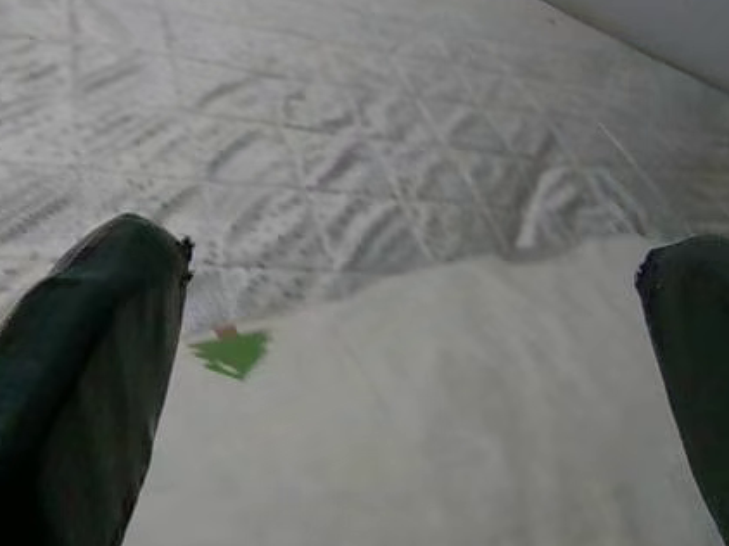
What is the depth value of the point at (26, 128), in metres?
About 0.569 m from the camera.
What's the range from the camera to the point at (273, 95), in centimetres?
72.0 cm.
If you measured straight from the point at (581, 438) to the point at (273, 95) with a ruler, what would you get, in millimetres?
My estimate is 520 mm.
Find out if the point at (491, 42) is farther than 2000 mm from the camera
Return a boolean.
False
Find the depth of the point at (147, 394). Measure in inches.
Around 3.3 in.
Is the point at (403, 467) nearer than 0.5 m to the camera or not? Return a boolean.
True
